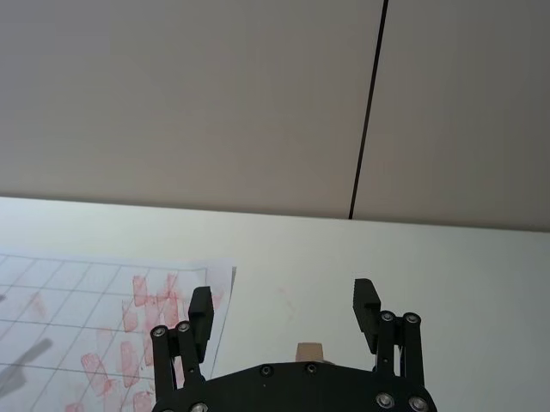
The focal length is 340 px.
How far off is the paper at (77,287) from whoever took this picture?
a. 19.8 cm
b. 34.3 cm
b. 34.3 cm
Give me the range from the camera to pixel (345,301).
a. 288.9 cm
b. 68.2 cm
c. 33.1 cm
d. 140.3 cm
c. 33.1 cm
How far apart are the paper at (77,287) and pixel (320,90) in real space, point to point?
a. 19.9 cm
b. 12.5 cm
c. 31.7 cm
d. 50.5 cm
c. 31.7 cm
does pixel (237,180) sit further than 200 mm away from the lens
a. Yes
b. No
a. Yes
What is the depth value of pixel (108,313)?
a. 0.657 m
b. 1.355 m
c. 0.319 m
c. 0.319 m
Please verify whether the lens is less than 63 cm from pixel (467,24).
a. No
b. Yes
b. Yes
